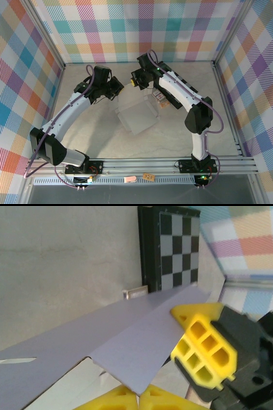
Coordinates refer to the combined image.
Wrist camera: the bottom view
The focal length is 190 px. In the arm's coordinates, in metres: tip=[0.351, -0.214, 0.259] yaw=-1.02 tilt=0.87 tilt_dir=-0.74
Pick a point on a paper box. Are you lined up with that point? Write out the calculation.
Paper box: at (130, 346)
Going straight down, the gripper lands at: (0, 322)
Gap right in the image ~ 0.011 m
Gap up in the image ~ 0.018 m, after correcting for the viewing angle (in raw pixels, the point is below the landing spot)
Image right, in the arm's axes = (cos(yaw), sin(yaw)) = (cos(-1.02), sin(-1.02)) = (0.523, -0.852)
Image up, in the arm's axes = (-sin(yaw), cos(yaw)) = (0.852, 0.523)
Move = gap right * image right + gap up * image up = 0.011 * (0.523, -0.852) + 0.018 * (0.852, 0.523) = (0.021, 0.000) m
New position = tip + move = (0.351, -0.214) + (0.021, 0.000) = (0.372, -0.214) m
Length of the move = sqrt(0.021**2 + 0.000**2) = 0.021 m
Lined up (within 0.02 m)? 0.021 >= 0.02, so no
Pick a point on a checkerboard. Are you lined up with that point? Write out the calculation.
Checkerboard: at (175, 245)
Going straight down, the gripper lands at: (0, 322)
Gap right in the image ~ 0.331 m
Gap up in the image ~ 0.123 m
Image right, in the arm's axes = (cos(yaw), sin(yaw)) = (cos(-1.02), sin(-1.02)) = (0.523, -0.852)
Image up, in the arm's axes = (-sin(yaw), cos(yaw)) = (0.852, 0.523)
Move = gap right * image right + gap up * image up = 0.331 * (0.523, -0.852) + 0.123 * (0.852, 0.523) = (0.278, -0.218) m
New position = tip + move = (0.351, -0.214) + (0.278, -0.218) = (0.629, -0.432) m
Length of the move = sqrt(0.278**2 + (-0.218)**2) = 0.353 m
Lined up (within 0.02 m)? 0.353 >= 0.02, so no
